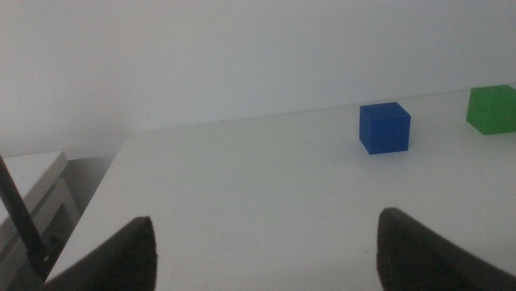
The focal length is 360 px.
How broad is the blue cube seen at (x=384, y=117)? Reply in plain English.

Something like 6.6 cm.

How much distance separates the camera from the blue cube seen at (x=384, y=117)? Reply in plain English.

The depth is 47.4 cm.

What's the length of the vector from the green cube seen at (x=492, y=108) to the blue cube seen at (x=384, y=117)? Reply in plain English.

About 15.0 cm apart.

